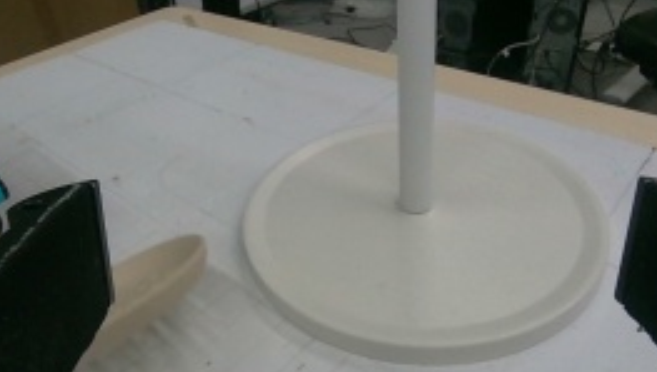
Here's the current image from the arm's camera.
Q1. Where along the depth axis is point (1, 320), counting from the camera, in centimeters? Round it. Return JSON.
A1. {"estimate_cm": 6}

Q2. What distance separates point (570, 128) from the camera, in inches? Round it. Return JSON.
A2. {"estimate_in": 16}

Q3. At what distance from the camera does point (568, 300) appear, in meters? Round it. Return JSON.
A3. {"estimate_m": 0.26}

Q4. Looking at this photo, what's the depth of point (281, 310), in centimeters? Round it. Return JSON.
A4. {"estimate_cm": 28}

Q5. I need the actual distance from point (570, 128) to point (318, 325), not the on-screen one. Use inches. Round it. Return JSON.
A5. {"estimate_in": 10}

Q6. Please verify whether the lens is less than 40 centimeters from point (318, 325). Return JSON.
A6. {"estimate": true}

